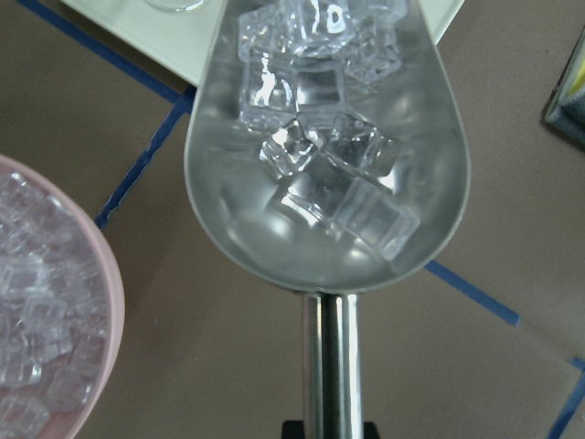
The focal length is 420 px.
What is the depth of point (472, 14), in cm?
36.1
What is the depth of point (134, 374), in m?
0.330
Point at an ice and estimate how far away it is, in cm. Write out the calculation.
Position in the image: (370, 214)
Opposite edges: (345, 196), (407, 240)
Apparent span = √((407 − 345)² + (240 − 196)²) = 76 px
Physical span ≈ 3.1 cm
Depth = focal length × physical span / apparent span = 420 × 3.1 / 76 = 17.1 cm
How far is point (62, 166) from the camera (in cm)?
34.1
